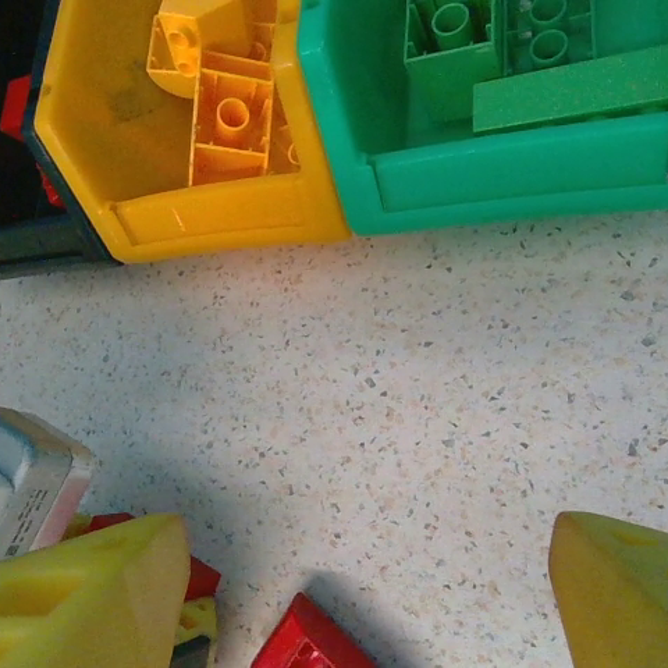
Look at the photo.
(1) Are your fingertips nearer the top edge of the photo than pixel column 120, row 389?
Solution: No.
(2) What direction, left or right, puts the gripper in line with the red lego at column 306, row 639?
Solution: To line up with the red lego at column 306, row 639, the gripper must shift left.
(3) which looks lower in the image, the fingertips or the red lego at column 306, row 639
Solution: In the image, the red lego at column 306, row 639 appears lower than the fingertips.
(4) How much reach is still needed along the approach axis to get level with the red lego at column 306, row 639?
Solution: The forward distance from the fingertips along the tool axis to the red lego at column 306, row 639 is 5.5 cm.
